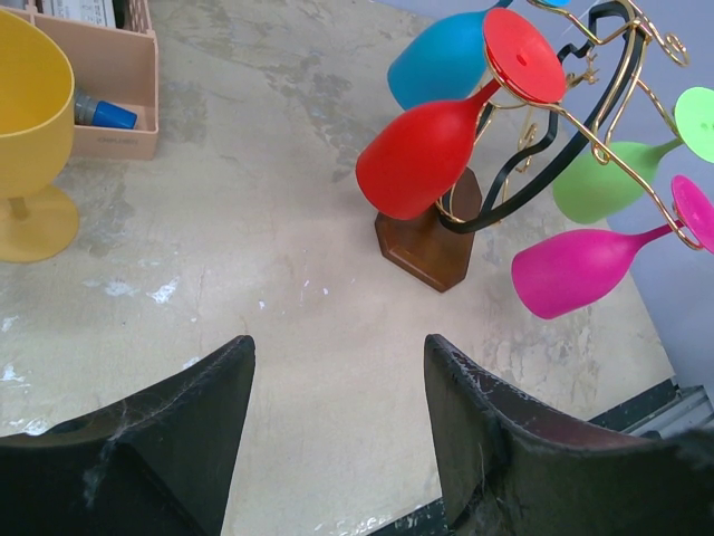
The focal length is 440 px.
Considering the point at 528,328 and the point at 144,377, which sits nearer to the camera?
the point at 144,377

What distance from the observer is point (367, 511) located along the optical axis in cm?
39.6

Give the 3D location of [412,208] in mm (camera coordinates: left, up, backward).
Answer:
(-44, 57, -389)

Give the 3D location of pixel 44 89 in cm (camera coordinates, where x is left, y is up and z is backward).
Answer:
(19.0, 10.8, -25.5)

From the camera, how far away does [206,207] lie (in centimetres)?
42.3

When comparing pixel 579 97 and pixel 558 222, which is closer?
pixel 558 222

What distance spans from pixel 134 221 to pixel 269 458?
0.24 m

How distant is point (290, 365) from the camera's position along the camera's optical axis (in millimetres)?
410

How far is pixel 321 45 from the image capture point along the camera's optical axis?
0.59 meters

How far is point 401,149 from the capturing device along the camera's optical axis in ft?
1.16

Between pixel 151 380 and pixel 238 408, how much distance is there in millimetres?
262

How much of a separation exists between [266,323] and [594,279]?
31.3cm

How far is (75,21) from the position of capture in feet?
1.08

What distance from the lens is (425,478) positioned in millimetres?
438

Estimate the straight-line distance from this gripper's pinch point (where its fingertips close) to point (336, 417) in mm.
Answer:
289

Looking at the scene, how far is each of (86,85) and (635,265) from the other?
0.89 m

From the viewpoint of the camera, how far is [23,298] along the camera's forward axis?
32.4 cm

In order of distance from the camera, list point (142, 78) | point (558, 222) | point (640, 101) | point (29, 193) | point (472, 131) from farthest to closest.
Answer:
1. point (640, 101)
2. point (558, 222)
3. point (142, 78)
4. point (472, 131)
5. point (29, 193)

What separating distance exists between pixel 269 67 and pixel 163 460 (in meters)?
0.54

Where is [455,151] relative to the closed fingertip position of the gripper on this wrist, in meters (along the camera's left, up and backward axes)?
(-0.082, 0.120, -0.196)

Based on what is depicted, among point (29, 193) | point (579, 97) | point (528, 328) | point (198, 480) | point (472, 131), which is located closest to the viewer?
point (198, 480)

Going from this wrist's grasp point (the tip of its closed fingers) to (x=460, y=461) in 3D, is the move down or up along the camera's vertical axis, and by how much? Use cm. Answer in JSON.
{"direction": "down", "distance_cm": 1.9}

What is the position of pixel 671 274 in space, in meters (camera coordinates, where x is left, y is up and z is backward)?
(-0.552, -0.004, -0.768)

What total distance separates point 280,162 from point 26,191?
26.5 cm

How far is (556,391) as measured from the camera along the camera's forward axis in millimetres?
577

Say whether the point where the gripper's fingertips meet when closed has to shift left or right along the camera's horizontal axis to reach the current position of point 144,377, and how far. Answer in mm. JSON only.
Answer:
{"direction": "left", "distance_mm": 167}

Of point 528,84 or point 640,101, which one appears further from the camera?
point 640,101
